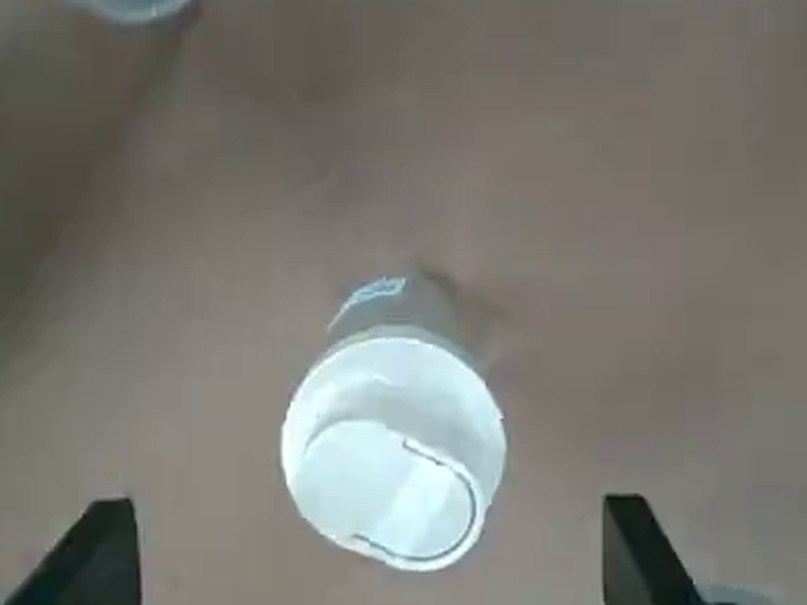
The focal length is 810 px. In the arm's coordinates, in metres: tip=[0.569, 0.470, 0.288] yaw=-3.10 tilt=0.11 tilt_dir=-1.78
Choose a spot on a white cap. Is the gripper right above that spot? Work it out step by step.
White cap: pixel (393, 442)
Going straight down, the gripper lands at: (380, 469)
Error right in the picture ≈ 0.002 m
Error up in the picture ≈ 0.006 m
Picture right, in the arm's axes = (cos(yaw), sin(yaw)) = (cos(-3.10), sin(-3.10)) = (-0.999, -0.042)
Picture up, in the arm's axes = (-sin(yaw), cos(yaw)) = (0.042, -0.999)
Move = error right · picture right + error up · picture up = 0.002 · (-0.999, -0.042) + 0.006 · (0.042, -0.999) = (-0.002, -0.006) m
New position = tip + move = (0.569, 0.470) + (-0.002, -0.006) = (0.567, 0.464) m
Distance to move = √((-0.002)² + (-0.006)²) = 0.006 m
Lined up (within 0.02 m)? 0.006 < 0.02, so yes
